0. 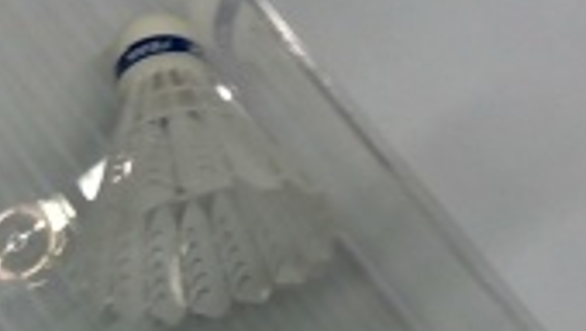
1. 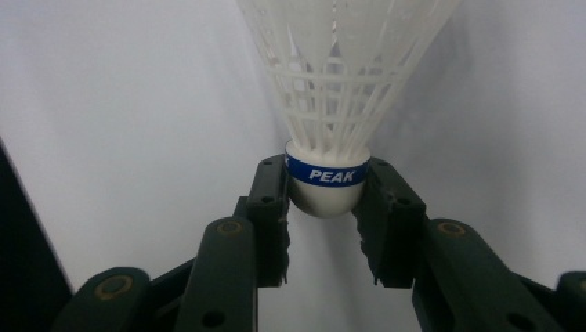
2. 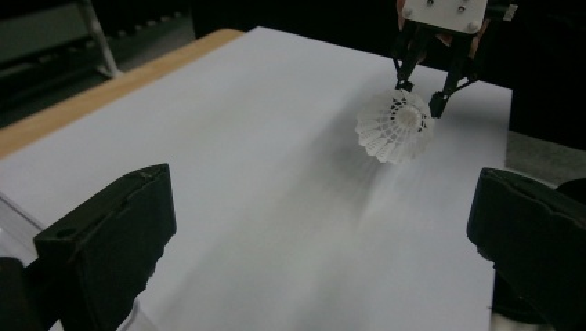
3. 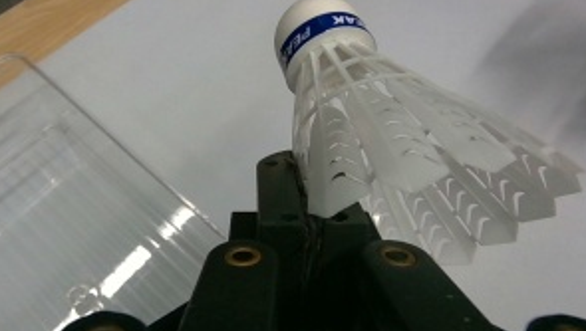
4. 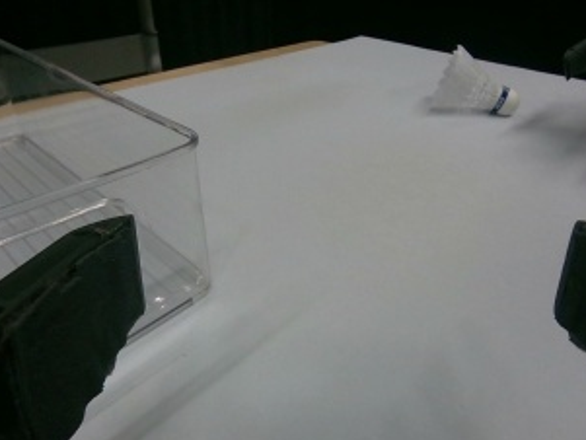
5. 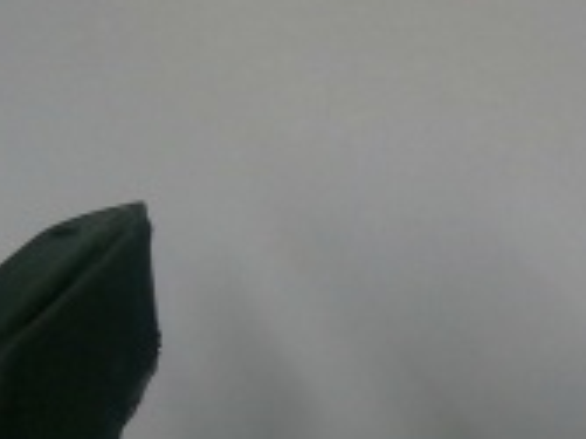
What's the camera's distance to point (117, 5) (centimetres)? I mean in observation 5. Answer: roughly 22.4 centimeters
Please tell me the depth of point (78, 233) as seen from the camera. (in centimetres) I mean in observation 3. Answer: roughly 28.4 centimeters
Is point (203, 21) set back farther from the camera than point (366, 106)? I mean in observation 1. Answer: yep
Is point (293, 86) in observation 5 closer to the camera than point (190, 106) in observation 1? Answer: nope
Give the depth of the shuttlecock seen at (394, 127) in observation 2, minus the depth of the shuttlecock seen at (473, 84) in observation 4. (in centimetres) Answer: -11.4 centimeters
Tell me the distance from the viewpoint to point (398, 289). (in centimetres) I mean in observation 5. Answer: roughly 16.2 centimeters
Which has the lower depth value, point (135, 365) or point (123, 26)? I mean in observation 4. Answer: point (135, 365)
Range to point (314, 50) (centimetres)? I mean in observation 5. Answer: roughly 20.9 centimeters
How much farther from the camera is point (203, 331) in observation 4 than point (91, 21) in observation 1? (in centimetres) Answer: 6.7 centimeters
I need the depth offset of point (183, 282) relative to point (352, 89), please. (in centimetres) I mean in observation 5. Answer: roughly -3.3 centimeters
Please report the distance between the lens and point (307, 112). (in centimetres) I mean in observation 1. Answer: roughly 6.3 centimeters
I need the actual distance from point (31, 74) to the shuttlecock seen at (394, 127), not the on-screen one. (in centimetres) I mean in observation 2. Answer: roughly 231.8 centimeters
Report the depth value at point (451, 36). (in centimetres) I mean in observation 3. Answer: roughly 40.7 centimeters
